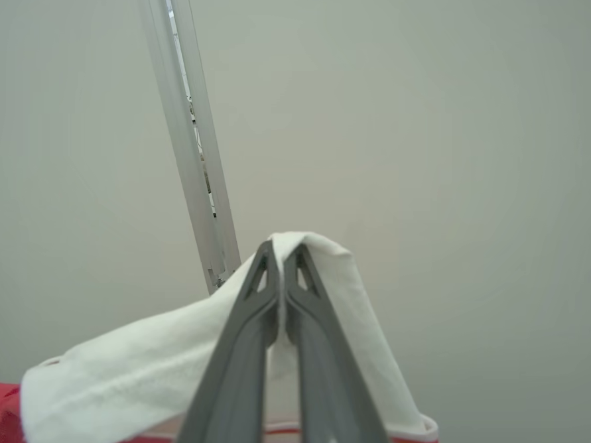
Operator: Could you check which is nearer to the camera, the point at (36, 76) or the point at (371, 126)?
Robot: point at (371, 126)
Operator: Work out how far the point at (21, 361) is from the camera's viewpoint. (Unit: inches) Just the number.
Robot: 30.4
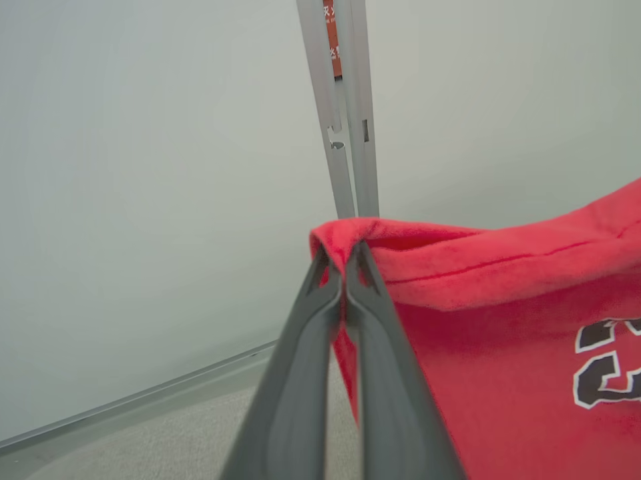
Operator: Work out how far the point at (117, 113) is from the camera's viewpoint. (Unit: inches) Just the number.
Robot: 15.3
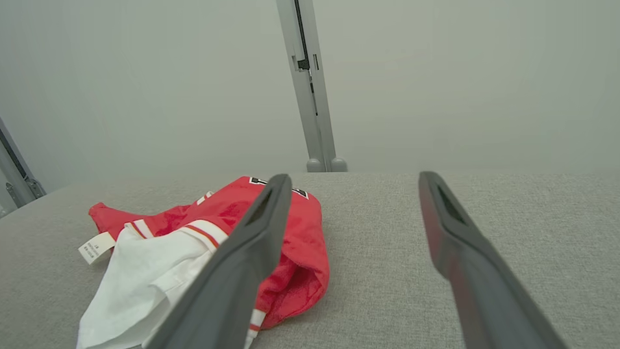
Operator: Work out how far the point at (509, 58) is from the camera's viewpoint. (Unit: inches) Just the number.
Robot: 23.9
